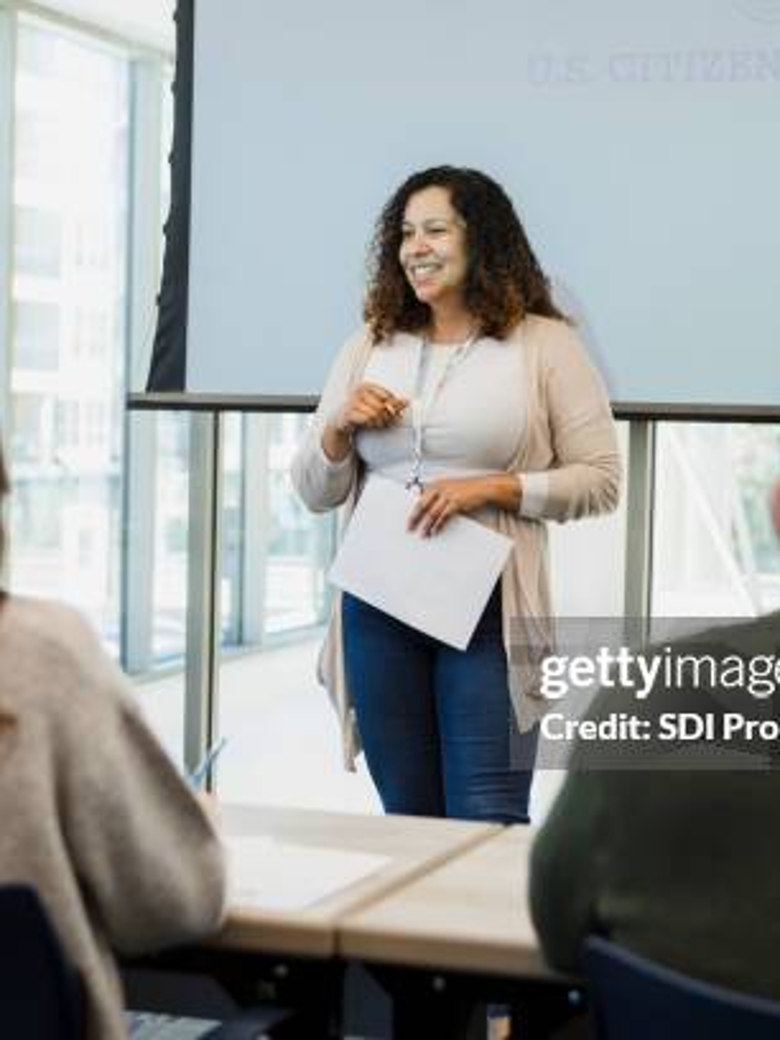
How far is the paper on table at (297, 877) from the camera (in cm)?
189.6
